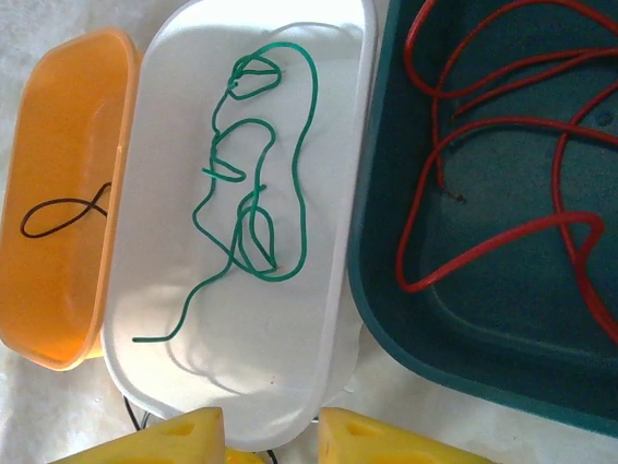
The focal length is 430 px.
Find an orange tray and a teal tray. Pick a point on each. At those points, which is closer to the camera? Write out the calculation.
Orange tray: pixel (61, 120), depth ~ 39.5 cm
Teal tray: pixel (465, 333), depth ~ 20.8 cm
Depths: 20.8 < 39.5
Answer: teal tray
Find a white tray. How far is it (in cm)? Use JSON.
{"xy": [176, 284], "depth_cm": 31.5}
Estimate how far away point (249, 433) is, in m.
0.208
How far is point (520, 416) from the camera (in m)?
0.197
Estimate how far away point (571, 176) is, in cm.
19.2
